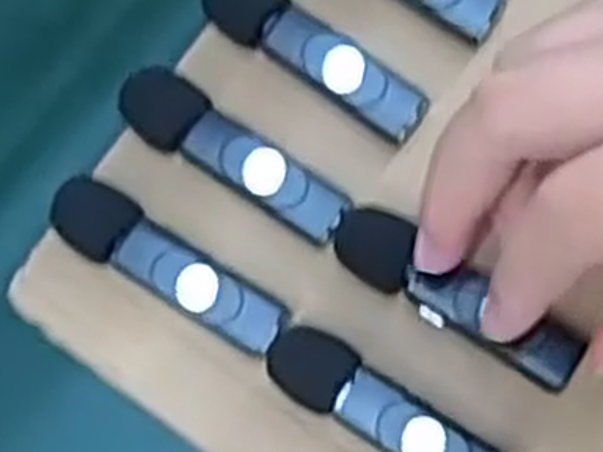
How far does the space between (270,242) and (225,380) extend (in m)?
0.037

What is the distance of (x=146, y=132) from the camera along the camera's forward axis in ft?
1.061

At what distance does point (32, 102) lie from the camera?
1.115 feet

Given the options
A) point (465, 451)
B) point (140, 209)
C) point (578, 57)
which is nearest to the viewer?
point (578, 57)

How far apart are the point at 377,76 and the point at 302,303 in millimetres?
61

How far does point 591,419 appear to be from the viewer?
0.997 feet

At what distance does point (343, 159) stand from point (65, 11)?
87 millimetres

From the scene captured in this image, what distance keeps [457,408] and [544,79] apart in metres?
0.095

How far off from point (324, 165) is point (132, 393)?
77mm

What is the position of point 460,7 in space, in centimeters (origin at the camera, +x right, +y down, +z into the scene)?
(4.2, -5.8, 32.7)

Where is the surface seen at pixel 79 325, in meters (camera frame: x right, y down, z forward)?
(-0.057, 0.026, 0.324)

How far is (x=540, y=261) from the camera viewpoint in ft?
0.833

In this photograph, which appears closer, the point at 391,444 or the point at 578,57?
the point at 578,57

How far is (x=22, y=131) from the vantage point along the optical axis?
0.339 m

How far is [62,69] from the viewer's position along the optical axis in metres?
0.342

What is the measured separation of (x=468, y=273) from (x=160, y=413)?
3.35 inches

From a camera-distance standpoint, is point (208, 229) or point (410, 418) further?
point (208, 229)

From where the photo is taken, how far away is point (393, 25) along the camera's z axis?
336 millimetres

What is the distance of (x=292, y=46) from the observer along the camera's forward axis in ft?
1.070

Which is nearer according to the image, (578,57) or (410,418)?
(578,57)

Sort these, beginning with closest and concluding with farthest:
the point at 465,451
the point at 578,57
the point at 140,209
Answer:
the point at 578,57
the point at 465,451
the point at 140,209

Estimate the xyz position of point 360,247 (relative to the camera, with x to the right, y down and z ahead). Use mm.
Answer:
(15, 5, 314)

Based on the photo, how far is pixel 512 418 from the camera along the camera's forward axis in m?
0.307
